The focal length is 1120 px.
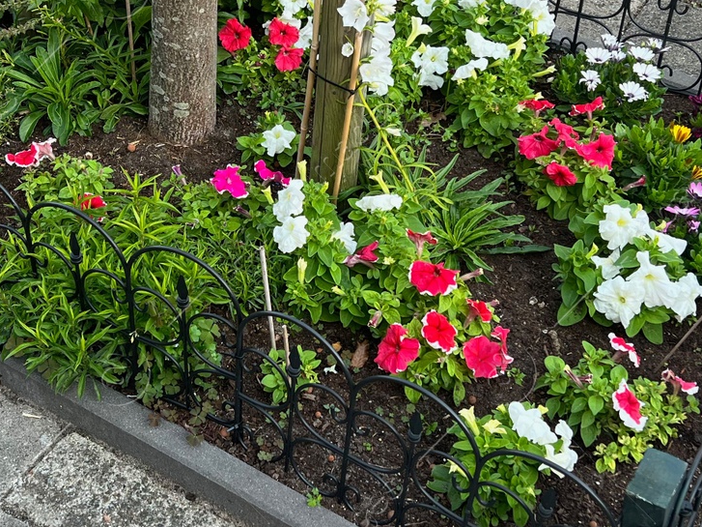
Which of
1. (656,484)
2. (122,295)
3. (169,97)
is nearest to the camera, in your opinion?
(656,484)

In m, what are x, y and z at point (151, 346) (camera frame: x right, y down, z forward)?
(-0.47, 0.19, 2.63)

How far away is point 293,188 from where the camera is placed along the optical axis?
2799 millimetres

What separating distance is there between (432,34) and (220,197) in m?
0.96

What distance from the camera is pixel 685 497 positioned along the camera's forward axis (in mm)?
2255

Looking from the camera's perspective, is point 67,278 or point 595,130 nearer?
point 67,278

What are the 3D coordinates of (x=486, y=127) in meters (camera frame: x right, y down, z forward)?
(0.41, -0.41, 3.36)

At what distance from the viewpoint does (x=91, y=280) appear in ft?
8.77

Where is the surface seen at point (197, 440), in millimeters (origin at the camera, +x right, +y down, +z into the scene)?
(-362, 412, 2652)

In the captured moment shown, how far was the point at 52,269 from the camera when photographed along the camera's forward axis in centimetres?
271

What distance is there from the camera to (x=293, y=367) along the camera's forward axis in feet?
8.39

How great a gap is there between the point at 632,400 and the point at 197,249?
1.13 m

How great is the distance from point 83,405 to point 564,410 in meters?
1.18

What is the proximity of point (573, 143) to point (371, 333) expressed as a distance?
0.81 m

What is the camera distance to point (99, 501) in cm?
267

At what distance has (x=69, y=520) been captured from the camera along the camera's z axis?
263 cm

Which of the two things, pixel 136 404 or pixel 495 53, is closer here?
pixel 136 404

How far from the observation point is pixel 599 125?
3.34 meters

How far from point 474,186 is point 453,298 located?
2.20 ft

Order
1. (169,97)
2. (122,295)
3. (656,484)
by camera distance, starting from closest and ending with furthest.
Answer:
1. (656,484)
2. (122,295)
3. (169,97)

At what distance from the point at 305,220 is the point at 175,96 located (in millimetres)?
673

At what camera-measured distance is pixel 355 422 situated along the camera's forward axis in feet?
8.59
